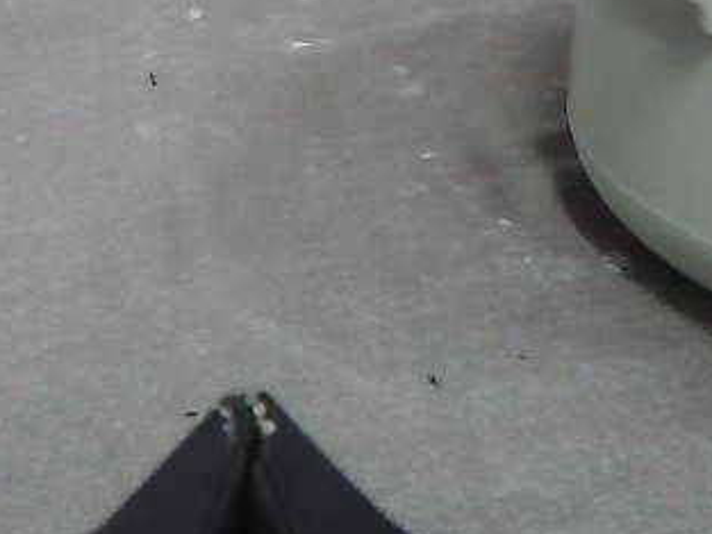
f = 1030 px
proximity winner pixel (578, 98) vs pixel (369, 128) ... pixel (578, 98)
proximity winner pixel (412, 387) vs pixel (203, 71) ... pixel (412, 387)
proximity winner pixel (410, 414) vs pixel (310, 51) ... pixel (410, 414)
3D distance between pixel (412, 387) and pixel (369, 128) ... 164 mm
